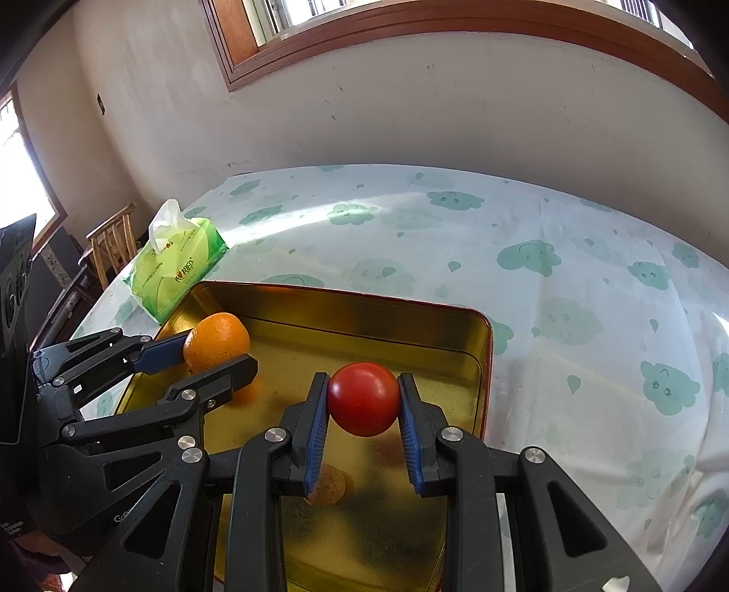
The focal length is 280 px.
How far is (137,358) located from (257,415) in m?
0.094

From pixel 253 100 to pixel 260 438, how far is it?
0.798 m

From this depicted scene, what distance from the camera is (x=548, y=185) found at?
1.234ft

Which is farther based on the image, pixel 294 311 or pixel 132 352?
pixel 294 311

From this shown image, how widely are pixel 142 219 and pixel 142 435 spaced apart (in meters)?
2.825

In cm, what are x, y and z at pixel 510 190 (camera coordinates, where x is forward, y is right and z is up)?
(30.2, 18.3, 13.5)

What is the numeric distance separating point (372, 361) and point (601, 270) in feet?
0.757

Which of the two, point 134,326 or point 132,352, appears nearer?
point 132,352

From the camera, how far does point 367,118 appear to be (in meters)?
0.483

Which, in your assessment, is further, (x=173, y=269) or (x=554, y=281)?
(x=173, y=269)

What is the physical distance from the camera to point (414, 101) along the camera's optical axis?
1.336 ft

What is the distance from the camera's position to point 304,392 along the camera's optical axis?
0.183m

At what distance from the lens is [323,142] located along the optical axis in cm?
58.4

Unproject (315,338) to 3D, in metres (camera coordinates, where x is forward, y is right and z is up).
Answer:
(0.210, -0.038, -0.033)

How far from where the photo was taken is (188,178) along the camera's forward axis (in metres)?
1.069

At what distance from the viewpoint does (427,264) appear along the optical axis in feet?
0.798

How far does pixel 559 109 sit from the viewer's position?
0.274 metres

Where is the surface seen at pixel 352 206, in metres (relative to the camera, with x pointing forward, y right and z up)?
(0.338, -0.015, 0.111)

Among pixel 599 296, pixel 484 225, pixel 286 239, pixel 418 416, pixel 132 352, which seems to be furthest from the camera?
pixel 286 239

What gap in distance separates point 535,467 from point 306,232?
311 mm

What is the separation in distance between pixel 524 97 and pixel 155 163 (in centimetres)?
177.9

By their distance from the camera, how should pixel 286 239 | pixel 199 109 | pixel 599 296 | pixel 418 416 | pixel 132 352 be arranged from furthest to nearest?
pixel 199 109 > pixel 286 239 > pixel 599 296 > pixel 132 352 > pixel 418 416

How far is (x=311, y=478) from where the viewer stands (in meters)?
0.065
